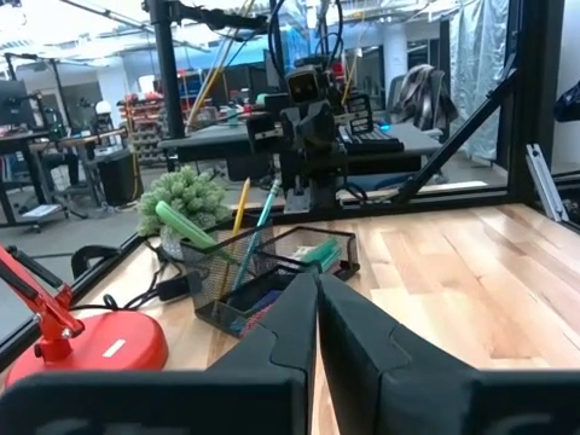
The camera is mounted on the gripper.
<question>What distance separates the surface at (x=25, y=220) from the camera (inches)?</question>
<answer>123</answer>
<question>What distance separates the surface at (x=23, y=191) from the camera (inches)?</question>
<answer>151</answer>
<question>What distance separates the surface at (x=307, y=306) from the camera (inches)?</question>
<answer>3</answer>
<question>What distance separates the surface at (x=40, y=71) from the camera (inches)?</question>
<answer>151</answer>
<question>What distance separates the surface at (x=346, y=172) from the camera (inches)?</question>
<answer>28</answer>
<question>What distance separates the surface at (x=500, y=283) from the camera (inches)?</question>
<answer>17</answer>
